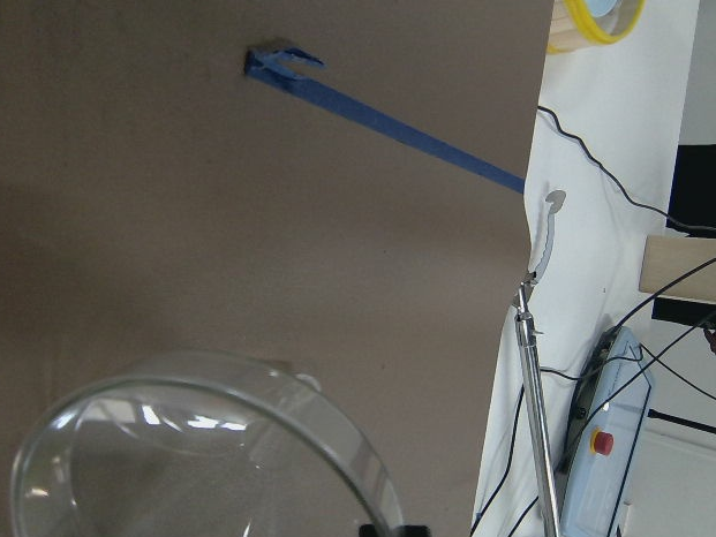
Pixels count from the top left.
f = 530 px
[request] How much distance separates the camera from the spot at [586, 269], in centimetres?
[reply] 70.4 cm
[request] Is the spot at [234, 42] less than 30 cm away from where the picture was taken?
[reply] yes
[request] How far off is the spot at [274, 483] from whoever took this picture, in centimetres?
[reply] 22.9 cm
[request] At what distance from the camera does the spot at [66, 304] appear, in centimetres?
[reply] 17.0 cm
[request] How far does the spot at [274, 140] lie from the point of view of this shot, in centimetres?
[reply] 21.8 cm
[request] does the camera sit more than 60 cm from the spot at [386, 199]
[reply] no
